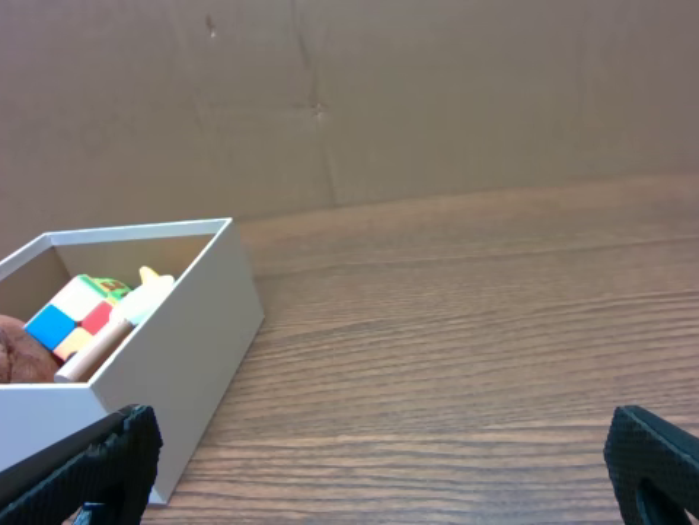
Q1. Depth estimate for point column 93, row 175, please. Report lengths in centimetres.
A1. around 64.6 cm

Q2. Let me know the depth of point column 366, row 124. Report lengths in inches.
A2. around 22.7 in

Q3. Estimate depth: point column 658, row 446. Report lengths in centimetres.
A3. around 7.4 cm

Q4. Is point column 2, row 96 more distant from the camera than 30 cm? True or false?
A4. true

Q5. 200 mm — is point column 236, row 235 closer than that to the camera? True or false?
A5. false

